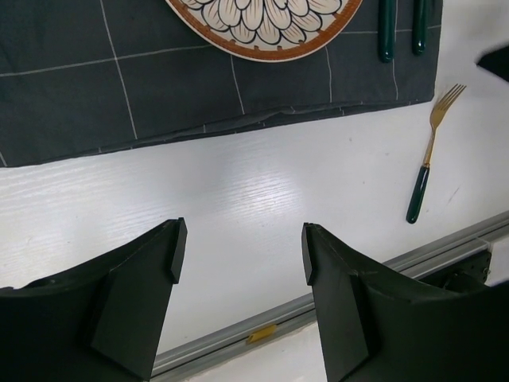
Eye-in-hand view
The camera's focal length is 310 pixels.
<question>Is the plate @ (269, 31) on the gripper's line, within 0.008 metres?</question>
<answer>No.</answer>
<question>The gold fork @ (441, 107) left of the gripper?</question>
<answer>No.</answer>
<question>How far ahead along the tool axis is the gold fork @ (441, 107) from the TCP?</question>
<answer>26.2 centimetres.</answer>
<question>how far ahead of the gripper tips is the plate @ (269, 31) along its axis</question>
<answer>20.0 centimetres.</answer>
